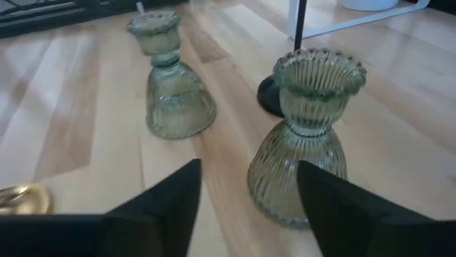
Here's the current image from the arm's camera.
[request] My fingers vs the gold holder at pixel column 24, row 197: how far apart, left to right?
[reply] 16.8 cm left
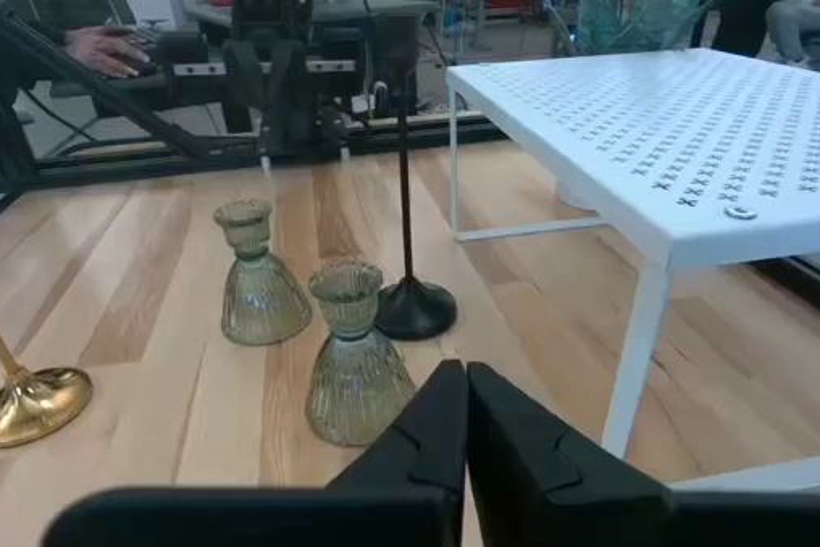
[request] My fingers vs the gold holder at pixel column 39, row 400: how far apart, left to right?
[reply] 24.5 cm left
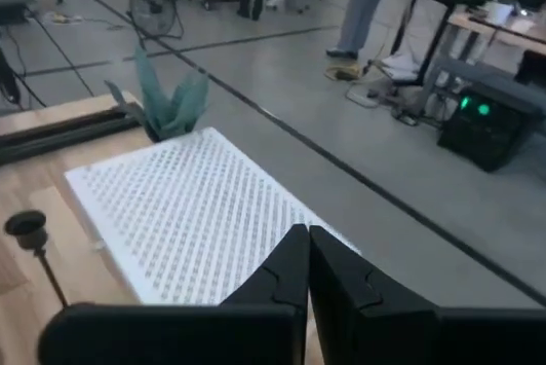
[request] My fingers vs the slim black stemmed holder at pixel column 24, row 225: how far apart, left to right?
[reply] 24.4 cm left
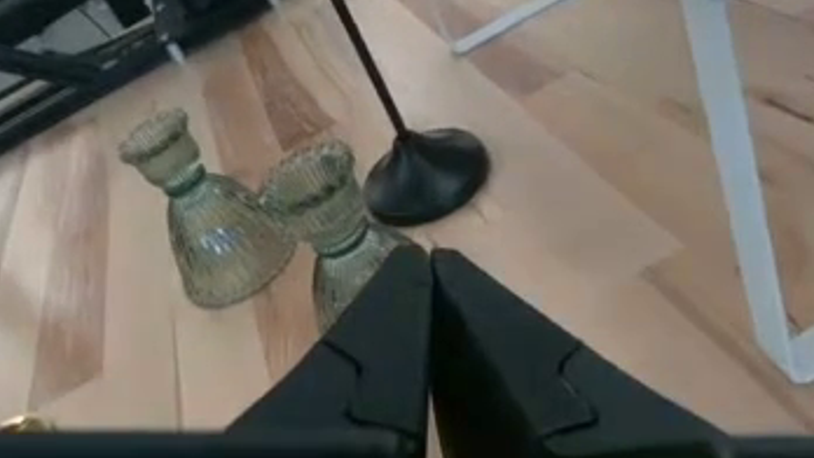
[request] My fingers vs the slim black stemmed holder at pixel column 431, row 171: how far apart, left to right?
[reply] 2.7 cm right
